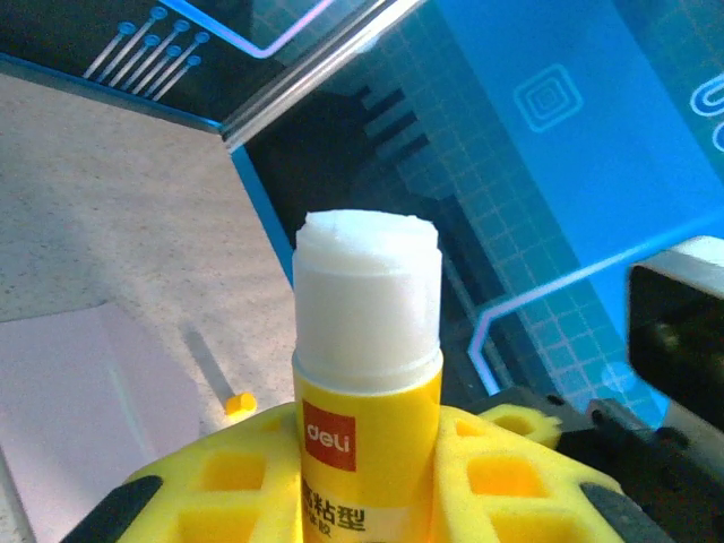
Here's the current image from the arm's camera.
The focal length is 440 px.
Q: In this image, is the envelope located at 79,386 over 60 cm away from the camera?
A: No.
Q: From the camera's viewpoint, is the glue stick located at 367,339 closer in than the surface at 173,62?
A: Yes.
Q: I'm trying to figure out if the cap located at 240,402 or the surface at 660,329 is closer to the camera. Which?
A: Between the surface at 660,329 and the cap located at 240,402, the nearer to the camera turns out to be the surface at 660,329.
